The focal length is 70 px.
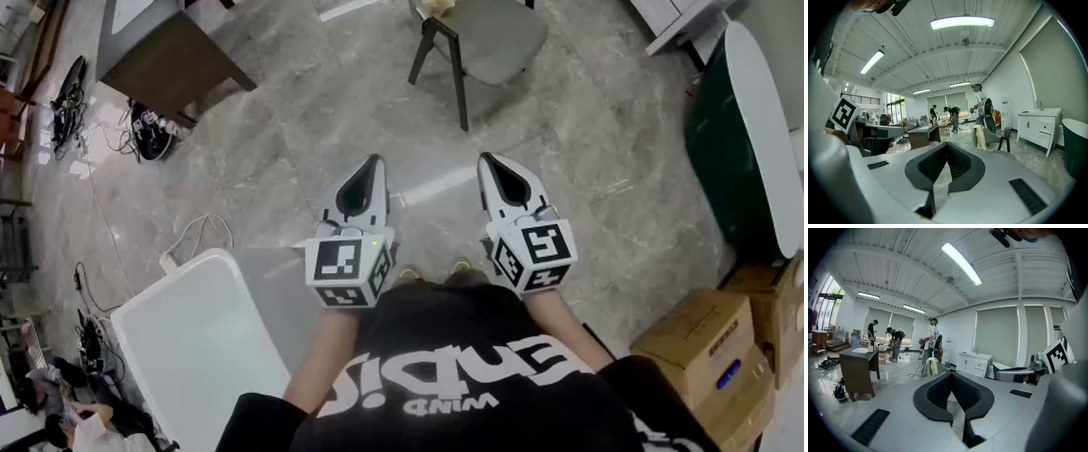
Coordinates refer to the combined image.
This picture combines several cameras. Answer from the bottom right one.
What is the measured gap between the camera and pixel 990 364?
6.403ft

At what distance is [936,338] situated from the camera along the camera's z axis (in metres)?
1.543

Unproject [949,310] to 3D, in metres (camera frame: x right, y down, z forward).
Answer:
(-0.014, -1.504, 3.244)

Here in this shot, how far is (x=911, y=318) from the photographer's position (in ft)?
13.660

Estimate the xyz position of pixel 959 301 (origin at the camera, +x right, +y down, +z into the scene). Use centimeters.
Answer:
(43.6, -165.5, 256.8)

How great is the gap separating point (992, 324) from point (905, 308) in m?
4.763

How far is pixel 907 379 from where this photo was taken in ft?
4.273

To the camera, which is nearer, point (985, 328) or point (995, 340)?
point (995, 340)

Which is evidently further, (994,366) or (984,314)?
(984,314)

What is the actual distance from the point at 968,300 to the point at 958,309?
0.817 metres

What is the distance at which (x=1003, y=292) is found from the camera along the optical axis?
1.474 metres

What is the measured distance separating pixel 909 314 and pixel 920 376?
4140mm

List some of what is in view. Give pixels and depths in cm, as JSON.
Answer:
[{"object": "clothing", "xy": [932, 365], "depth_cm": 86.5}]

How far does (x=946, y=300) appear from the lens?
265.0 centimetres

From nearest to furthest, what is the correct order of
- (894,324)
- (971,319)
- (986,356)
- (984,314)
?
(986,356) < (984,314) < (971,319) < (894,324)

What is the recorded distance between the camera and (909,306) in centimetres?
265.2

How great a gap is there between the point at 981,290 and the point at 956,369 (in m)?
2.763

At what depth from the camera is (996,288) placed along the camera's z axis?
4.759 feet
